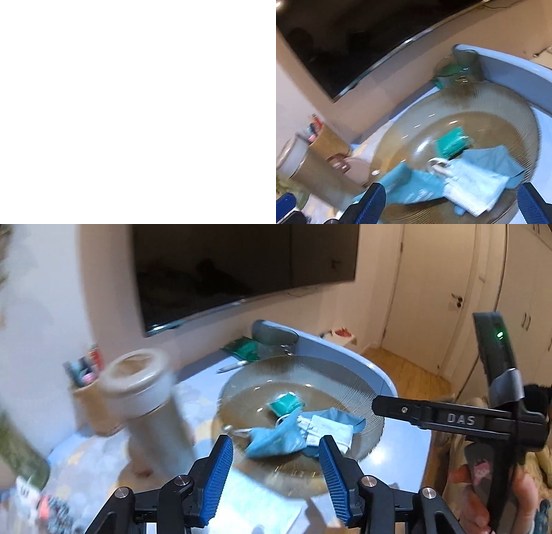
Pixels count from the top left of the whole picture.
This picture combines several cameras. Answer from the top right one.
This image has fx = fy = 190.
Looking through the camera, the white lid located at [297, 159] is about 23.3 cm away.
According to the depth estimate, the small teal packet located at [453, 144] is 30.1 cm from the camera.
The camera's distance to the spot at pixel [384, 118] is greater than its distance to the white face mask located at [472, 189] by 33.7 cm.
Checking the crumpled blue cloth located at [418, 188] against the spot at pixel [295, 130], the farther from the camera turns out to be the spot at pixel [295, 130].
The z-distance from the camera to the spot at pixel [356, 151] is 50.3 cm.
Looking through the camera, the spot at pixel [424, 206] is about 26.4 cm away.
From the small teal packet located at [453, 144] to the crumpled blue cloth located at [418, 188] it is 10.0 cm.
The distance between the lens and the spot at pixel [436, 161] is 28.2 cm.
